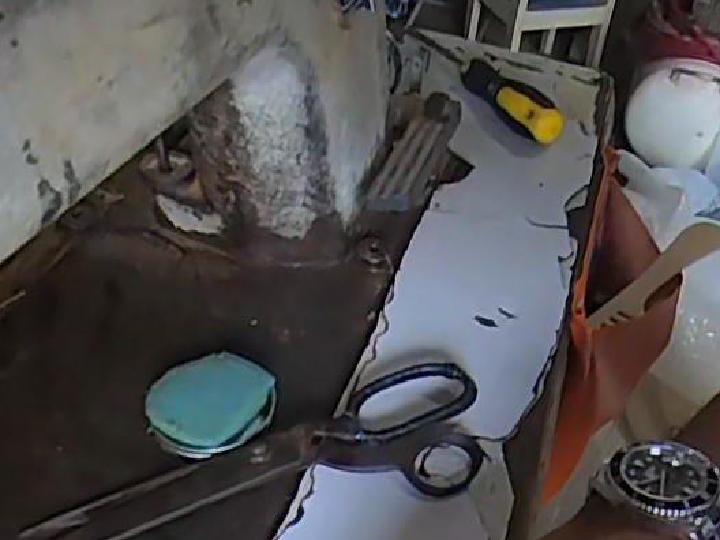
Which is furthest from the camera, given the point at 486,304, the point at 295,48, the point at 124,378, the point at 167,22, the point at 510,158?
the point at 510,158

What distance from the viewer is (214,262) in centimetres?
45.7

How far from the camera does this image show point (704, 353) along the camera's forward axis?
0.943 meters

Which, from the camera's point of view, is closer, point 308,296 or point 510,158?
point 308,296

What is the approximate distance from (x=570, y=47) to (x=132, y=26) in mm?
1971

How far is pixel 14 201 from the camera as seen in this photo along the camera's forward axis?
0.682ft

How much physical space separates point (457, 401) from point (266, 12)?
0.187 meters

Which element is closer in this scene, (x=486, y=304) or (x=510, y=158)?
(x=486, y=304)

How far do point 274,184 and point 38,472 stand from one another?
17.3cm

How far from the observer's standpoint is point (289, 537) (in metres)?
0.321

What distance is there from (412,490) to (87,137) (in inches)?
7.76

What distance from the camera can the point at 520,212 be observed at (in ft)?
1.612

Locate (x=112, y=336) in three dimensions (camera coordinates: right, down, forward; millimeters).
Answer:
(-123, 34, 407)

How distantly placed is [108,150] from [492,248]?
27.3cm

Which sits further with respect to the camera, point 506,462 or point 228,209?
point 228,209

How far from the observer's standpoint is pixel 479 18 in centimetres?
210.9

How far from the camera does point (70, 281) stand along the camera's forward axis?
439 millimetres

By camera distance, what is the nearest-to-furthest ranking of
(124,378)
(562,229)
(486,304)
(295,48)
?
(295,48)
(124,378)
(486,304)
(562,229)

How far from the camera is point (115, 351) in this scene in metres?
0.399

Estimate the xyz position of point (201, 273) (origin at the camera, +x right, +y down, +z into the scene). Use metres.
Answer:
(-0.088, 0.002, 0.451)

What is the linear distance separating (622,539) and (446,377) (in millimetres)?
132

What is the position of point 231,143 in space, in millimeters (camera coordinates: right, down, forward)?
(-62, -62, 394)

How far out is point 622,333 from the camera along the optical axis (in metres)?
0.480
